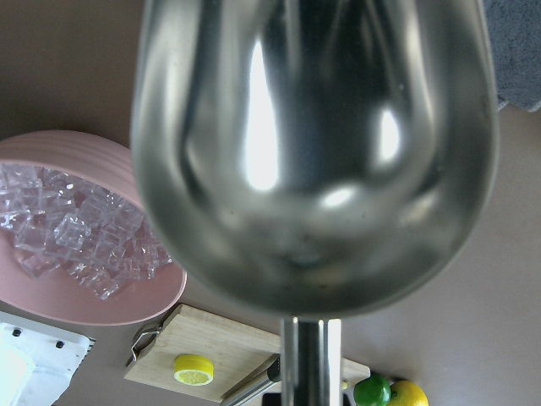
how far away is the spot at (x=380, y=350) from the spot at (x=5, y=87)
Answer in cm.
57.0
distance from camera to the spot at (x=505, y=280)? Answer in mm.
470
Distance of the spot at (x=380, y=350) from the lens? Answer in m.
0.593
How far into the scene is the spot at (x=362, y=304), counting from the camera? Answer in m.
0.101
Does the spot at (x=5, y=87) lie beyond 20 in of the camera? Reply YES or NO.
NO.
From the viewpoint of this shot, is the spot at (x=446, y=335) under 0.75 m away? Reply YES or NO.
YES.
